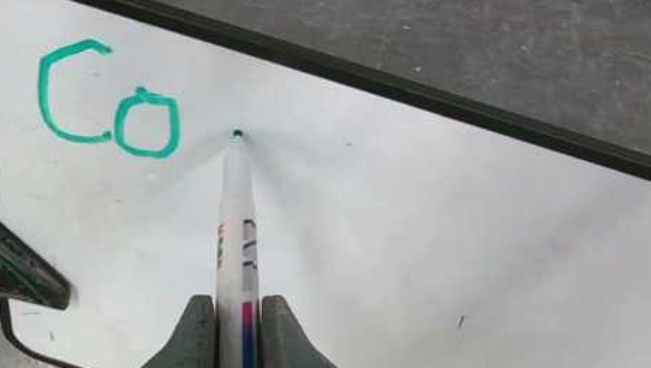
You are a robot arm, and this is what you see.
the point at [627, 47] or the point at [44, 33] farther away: the point at [627, 47]
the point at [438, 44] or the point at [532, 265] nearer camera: the point at [532, 265]
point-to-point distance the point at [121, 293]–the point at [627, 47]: 0.323 m
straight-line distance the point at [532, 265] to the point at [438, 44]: 0.200 m
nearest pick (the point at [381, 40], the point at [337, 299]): the point at [337, 299]
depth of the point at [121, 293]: 0.250 m
